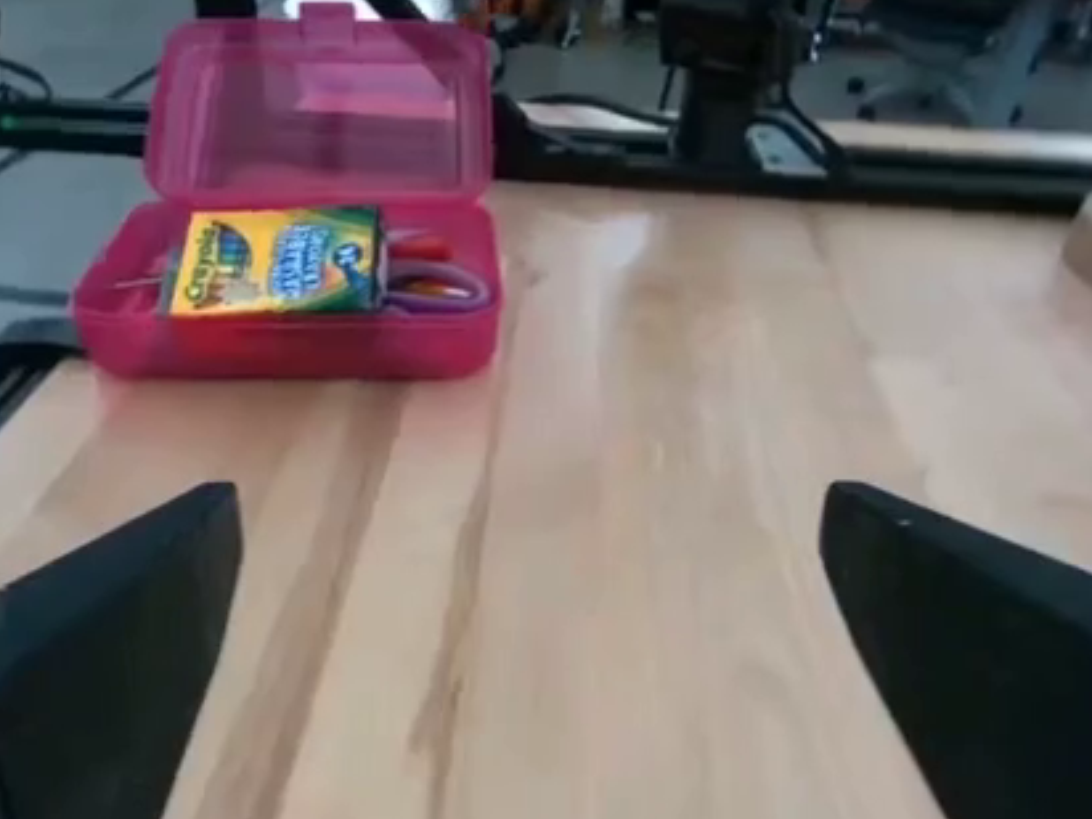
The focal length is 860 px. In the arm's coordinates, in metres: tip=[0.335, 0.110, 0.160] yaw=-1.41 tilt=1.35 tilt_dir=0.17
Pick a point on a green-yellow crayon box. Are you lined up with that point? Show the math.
Green-yellow crayon box: at (279, 263)
Going straight down, the gripper lands: below the image
Error right in the image ≈ -0.096 m
Error up in the image ≈ 0.303 m
Image right, in the arm's axes = (cos(yaw), sin(yaw)) = (cos(-1.41), sin(-1.41)) = (0.160, -0.987)
Image up, in the arm's axes = (-sin(yaw), cos(yaw)) = (0.987, 0.160)
Move = error right × image right + error up × image up = -0.096 × (0.160, -0.987) + 0.303 × (0.987, 0.160) = (0.284, 0.143) m
Target = tip + move = (0.335, 0.110) + (0.284, 0.143) = (0.619, 0.253) m
Length of the move = √(0.284² + 0.143²) = 0.318 m
Lined up (within 0.02 m)? 0.318 ≥ 0.02, so no
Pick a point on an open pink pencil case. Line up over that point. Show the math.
Open pink pencil case: at (290, 322)
Going straight down, the gripper lands: below the image
Error right in the image ≈ -0.088 m
Error up in the image ≈ 0.275 m
Image right, in the arm's axes = (cos(yaw), sin(yaw)) = (cos(-1.41), sin(-1.41)) = (0.160, -0.987)
Image up, in the arm's axes = (-sin(yaw), cos(yaw)) = (0.987, 0.160)
Move = error right × image right + error up × image up = -0.088 × (0.160, -0.987) + 0.275 × (0.987, 0.160) = (0.257, 0.131) m
Target = tip + move = (0.335, 0.110) + (0.257, 0.131) = (0.592, 0.241) m
Length of the move = √(0.257² + 0.131²) = 0.288 m
Lined up already (within 0.02 m)? 0.288 ≥ 0.02, so no
